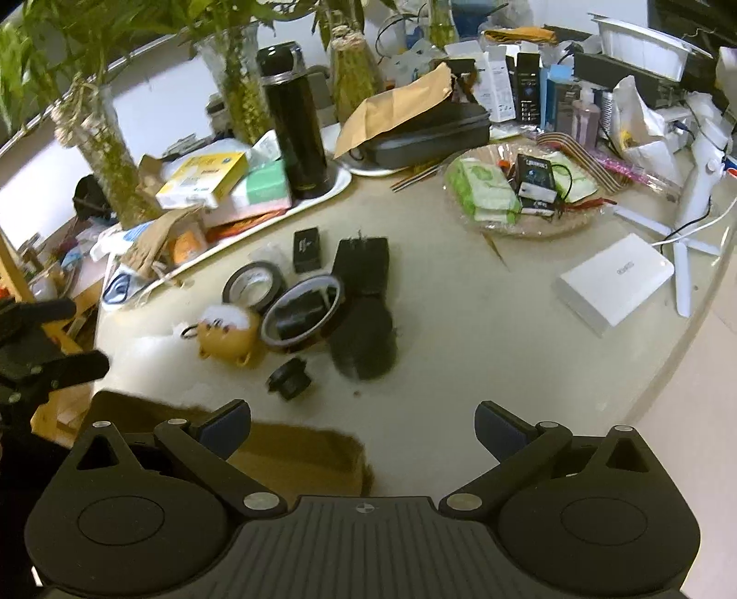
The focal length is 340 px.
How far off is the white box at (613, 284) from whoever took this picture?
~281 millimeters
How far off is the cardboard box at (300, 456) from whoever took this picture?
~231 millimeters
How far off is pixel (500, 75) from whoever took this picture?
~507 millimeters
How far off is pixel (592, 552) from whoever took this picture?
~37 millimeters
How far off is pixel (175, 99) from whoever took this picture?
~761 millimeters
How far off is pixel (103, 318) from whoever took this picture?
~418 millimeters
